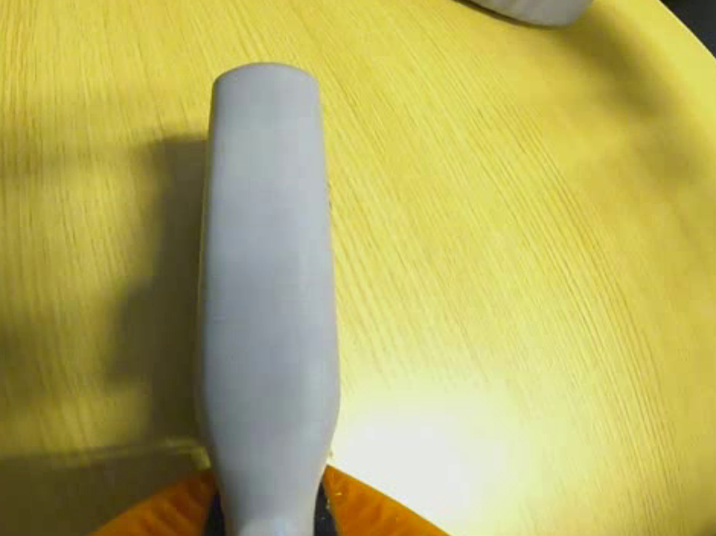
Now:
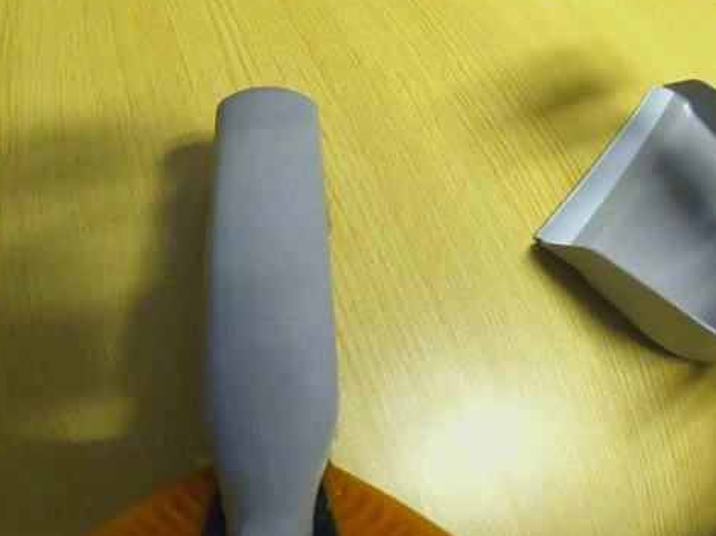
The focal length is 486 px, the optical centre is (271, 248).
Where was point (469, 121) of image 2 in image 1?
[475, 163]
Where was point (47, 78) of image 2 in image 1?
[53, 89]
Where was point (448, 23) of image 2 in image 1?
[459, 62]
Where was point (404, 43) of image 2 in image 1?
[416, 80]
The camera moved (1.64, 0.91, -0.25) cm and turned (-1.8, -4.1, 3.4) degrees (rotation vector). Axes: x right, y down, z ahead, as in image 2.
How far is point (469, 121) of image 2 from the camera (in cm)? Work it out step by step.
Same point in image 1: (475, 163)
Lens distortion: too large to triangulate
Depth ≈ 21.0 cm
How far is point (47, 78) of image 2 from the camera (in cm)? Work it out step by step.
Same point in image 1: (53, 89)
Lens distortion: too large to triangulate
Depth ≈ 20.4 cm
